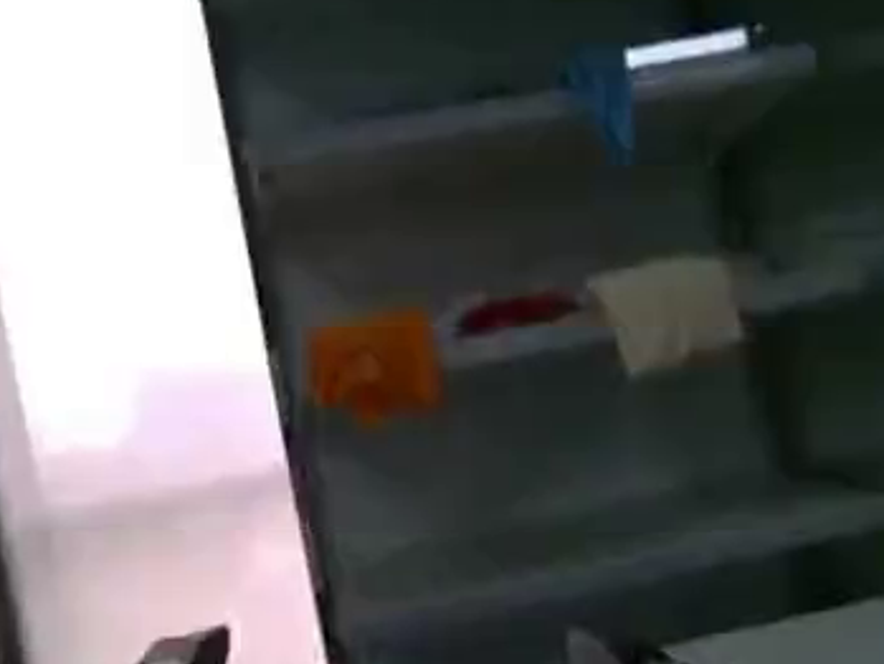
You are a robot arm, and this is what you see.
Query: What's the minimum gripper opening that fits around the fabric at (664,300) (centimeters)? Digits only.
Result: 19.5
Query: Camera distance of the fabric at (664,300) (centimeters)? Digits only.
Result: 122.7
